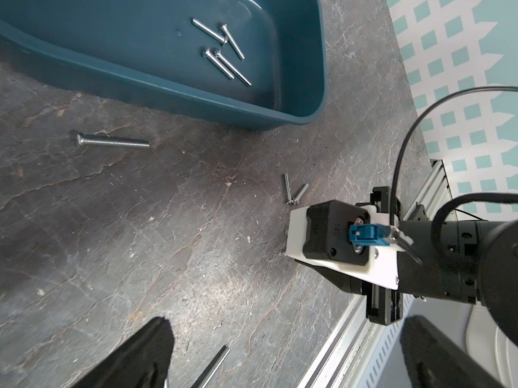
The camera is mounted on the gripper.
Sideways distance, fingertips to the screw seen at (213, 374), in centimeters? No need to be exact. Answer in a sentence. The lateral move that lines the hand up with the screw seen at (213, 374) is 6 cm to the left.
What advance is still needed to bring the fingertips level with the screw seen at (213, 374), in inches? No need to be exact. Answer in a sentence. The forward distance from the fingertips along the tool axis to the screw seen at (213, 374) is 2 in.
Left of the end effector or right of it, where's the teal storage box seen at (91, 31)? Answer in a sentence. With the gripper as reference, the teal storage box seen at (91, 31) sits to the left.
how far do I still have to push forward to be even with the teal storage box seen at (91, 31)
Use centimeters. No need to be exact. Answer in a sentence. The forward distance from the fingertips along the tool axis to the teal storage box seen at (91, 31) is 14 cm.
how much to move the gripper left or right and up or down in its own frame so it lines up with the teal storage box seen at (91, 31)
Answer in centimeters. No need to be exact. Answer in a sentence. Aligning the claw with the teal storage box seen at (91, 31) in the tool frame takes 13 cm to the left and 11 cm up.
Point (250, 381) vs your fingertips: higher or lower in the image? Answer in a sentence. In the image, point (250, 381) appears lower than the fingertips.
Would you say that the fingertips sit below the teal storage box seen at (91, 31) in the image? Yes.
